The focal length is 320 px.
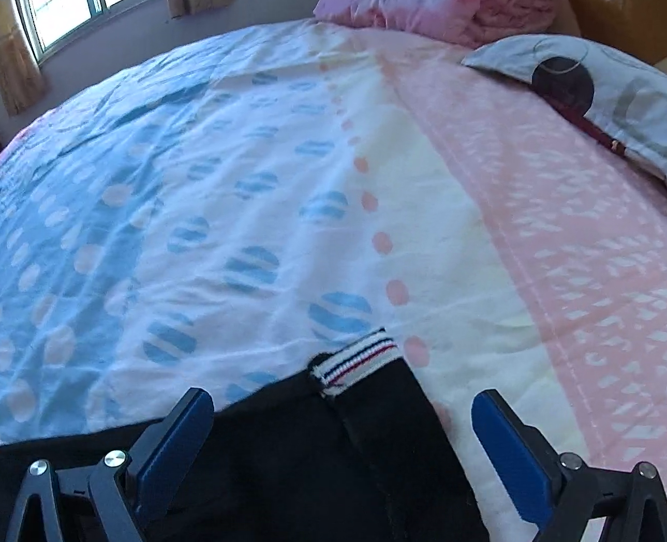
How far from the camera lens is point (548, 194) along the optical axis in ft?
0.609

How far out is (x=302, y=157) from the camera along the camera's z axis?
22.2 cm

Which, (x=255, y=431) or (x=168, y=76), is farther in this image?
(x=168, y=76)

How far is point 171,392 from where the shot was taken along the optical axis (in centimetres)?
12.7

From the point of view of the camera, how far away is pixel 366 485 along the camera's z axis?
0.315 ft

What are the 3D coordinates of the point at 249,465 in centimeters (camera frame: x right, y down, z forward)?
(-3.4, 7.5, 10.4)

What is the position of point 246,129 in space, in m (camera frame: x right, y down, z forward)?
(-0.079, -0.130, 0.262)

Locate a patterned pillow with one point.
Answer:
(648,104)

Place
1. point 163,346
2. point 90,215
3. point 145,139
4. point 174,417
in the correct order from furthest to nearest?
point 145,139, point 90,215, point 163,346, point 174,417

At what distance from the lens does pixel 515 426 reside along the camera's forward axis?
0.074 meters

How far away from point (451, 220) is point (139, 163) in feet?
0.921

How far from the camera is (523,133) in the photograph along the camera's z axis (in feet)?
0.760

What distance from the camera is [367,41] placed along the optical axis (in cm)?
42.9

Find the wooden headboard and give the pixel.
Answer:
(648, 0)

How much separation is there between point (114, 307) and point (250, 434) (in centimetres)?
11.9

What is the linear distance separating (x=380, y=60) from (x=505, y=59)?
16.3 centimetres

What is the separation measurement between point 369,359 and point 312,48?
50.0 cm

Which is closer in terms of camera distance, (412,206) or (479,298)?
(479,298)

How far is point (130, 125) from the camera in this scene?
1.095 feet
